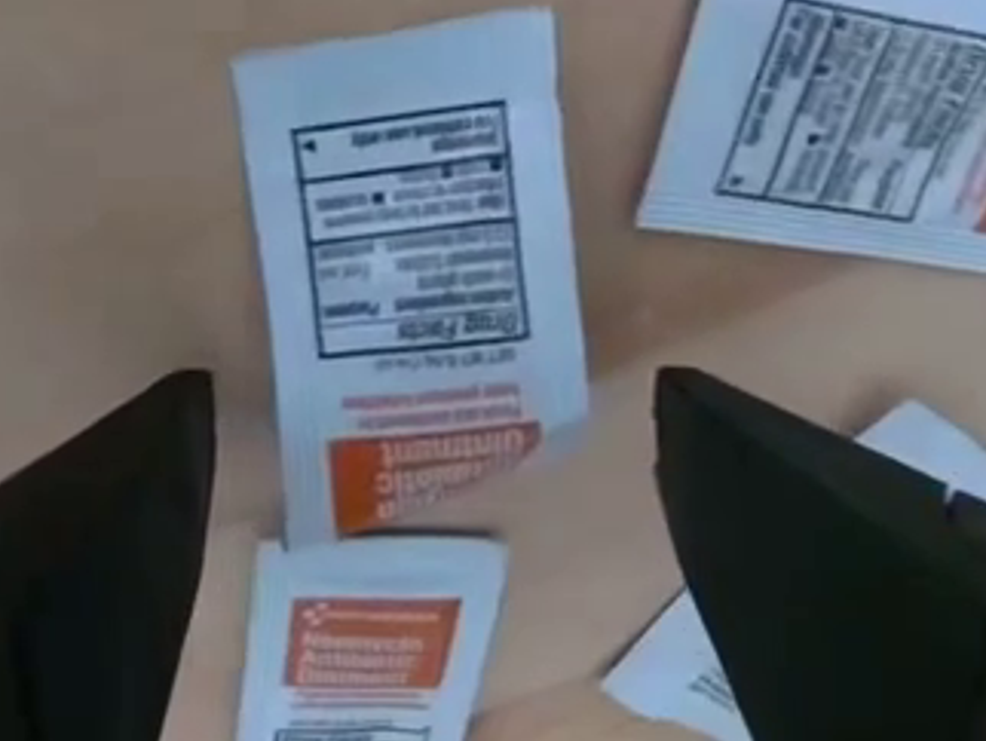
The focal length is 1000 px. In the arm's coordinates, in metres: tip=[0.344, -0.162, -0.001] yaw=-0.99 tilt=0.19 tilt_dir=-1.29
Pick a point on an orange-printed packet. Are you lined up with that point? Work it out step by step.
Orange-printed packet: pixel (375, 610)
Going straight down, the gripper lands at: (438, 413)
Error right in the image ≈ -0.007 m
Error up in the image ≈ -0.030 m
Image right, in the arm's axes = (cos(yaw), sin(yaw)) = (cos(-0.99), sin(-0.99)) = (0.549, -0.836)
Image up, in the arm's axes = (-sin(yaw), cos(yaw)) = (0.836, 0.549)
Move = error right × image right + error up × image up = -0.007 × (0.549, -0.836) + (-0.030) × (0.836, 0.549) = (-0.029, -0.011) m
Target = tip + move = (0.344, -0.162) + (-0.029, -0.011) = (0.315, -0.173) m
Length of the move = √((-0.029)² + (-0.011)²) = 0.031 m
Lined up (within 0.02 m)? 0.031 ≥ 0.02, so no
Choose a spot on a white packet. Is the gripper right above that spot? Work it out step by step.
White packet: pixel (932, 117)
Going straight down, the gripper lands at: (438, 413)
Error right in the image ≈ 0.053 m
Error up in the image ≈ 0.032 m
Image right, in the arm's axes = (cos(yaw), sin(yaw)) = (cos(-0.99), sin(-0.99)) = (0.549, -0.836)
Image up, in the arm's axes = (-sin(yaw), cos(yaw)) = (0.836, 0.549)
Move = error right × image right + error up × image up = 0.053 × (0.549, -0.836) + 0.032 × (0.836, 0.549) = (0.056, -0.027) m
Target = tip + move = (0.344, -0.162) + (0.056, -0.027) = (0.400, -0.189) m
Length of the move = √(0.056² + (-0.027)²) = 0.062 m
Lined up (within 0.02 m)? 0.062 ≥ 0.02, so no
